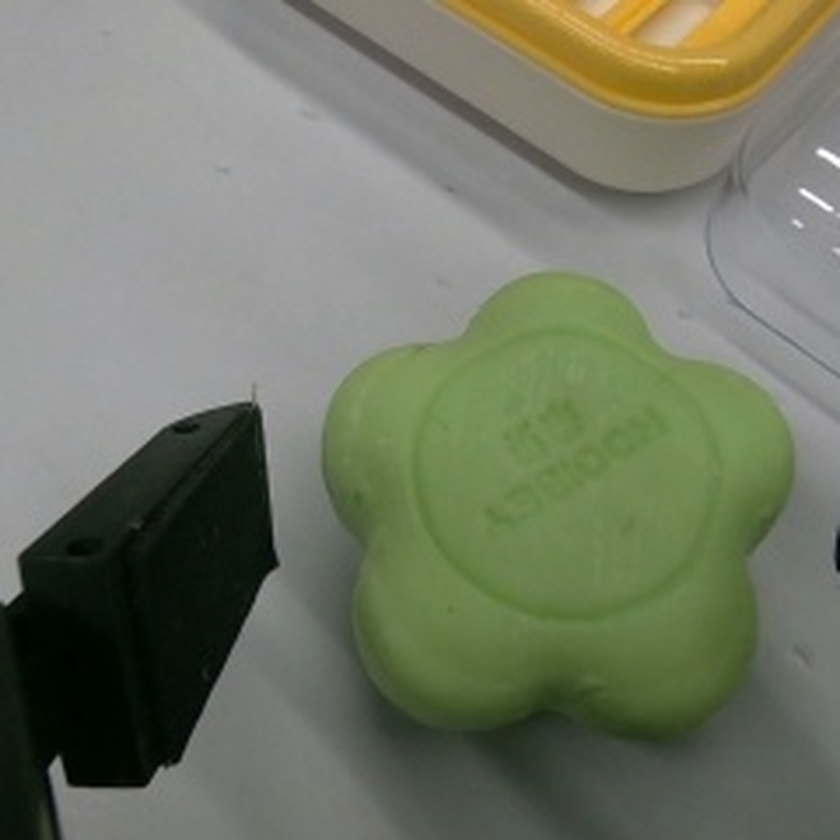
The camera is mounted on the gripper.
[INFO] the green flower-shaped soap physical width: 2 in
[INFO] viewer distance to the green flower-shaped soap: 4 in
